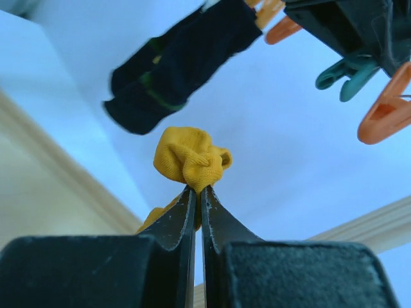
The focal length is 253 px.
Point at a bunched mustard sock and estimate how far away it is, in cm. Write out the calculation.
Location: (189, 156)
Edges: (161, 139), (222, 176)
Apparent size = sqrt((222 - 161)^2 + (176 - 139)^2) = 71 px
Physical size: about 4.0 cm
Depth = focal length * physical size / apparent size = 253 * 4.0 / 71 = 14.3 cm
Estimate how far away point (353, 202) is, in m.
0.471
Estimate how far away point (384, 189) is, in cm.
45.3
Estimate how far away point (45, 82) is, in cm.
55.2
